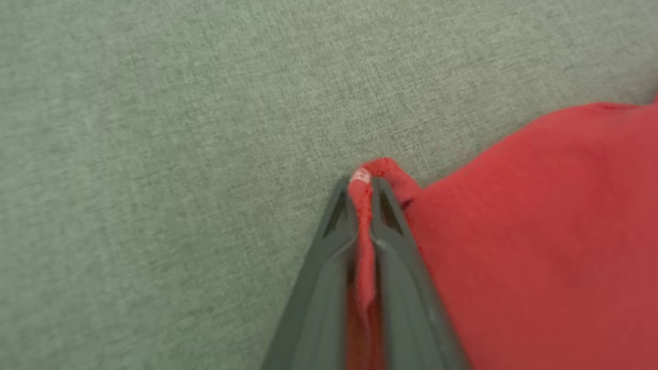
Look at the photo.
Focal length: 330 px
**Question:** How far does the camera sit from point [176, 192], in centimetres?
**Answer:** 9.4cm

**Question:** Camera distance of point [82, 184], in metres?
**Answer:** 0.092m

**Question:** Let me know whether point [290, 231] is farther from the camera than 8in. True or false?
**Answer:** false

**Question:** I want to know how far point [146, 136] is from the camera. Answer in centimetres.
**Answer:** 9.7cm

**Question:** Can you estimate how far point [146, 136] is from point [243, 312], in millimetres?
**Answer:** 57mm

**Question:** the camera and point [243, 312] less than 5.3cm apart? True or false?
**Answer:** false

